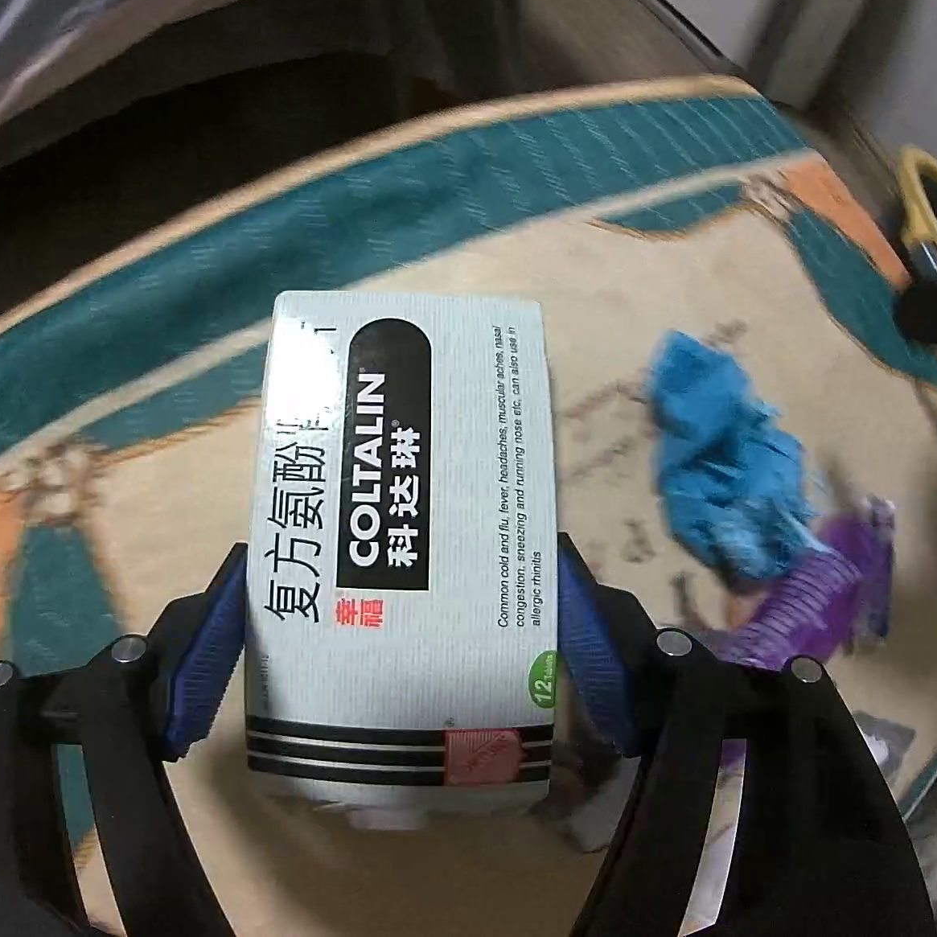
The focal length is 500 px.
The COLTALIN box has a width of 7 cm.
